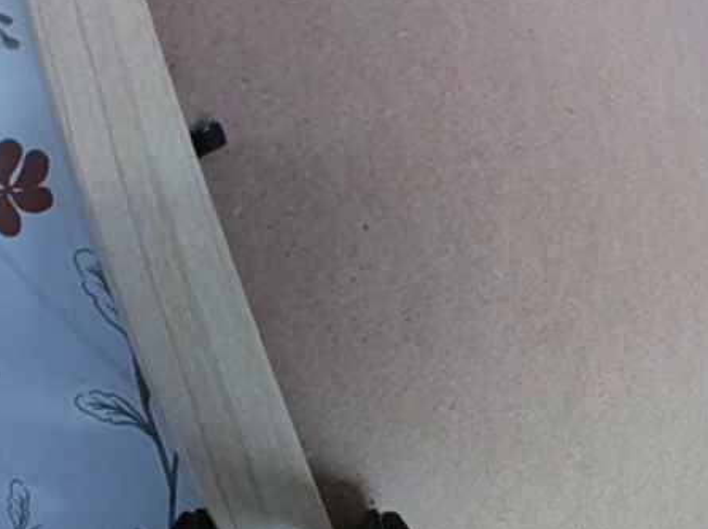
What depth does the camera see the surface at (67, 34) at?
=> Somewhere near 7.6 cm.
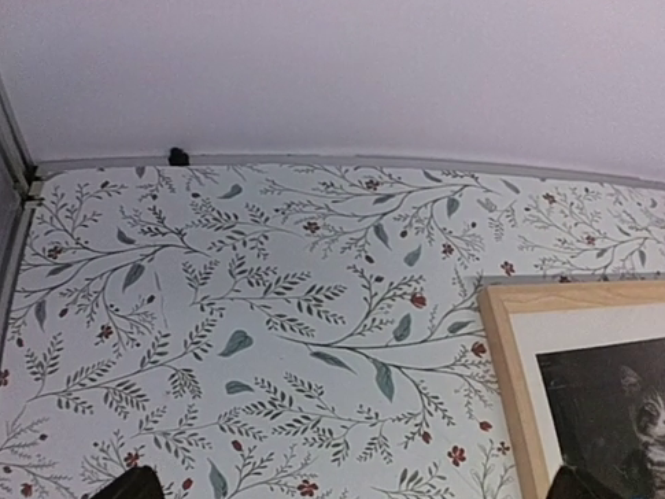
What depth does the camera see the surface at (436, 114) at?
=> Somewhere near 50.9 cm.
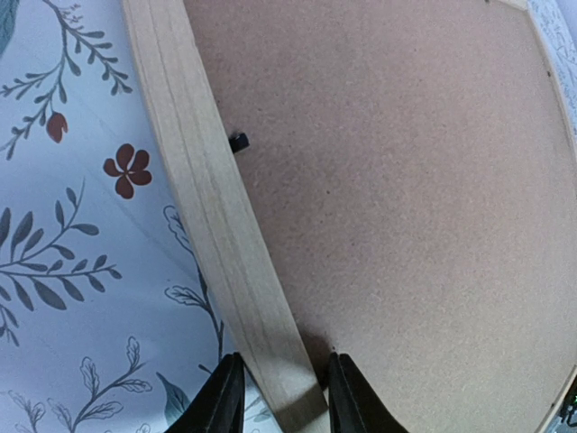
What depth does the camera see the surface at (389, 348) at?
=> Somewhere near 11.5 cm.
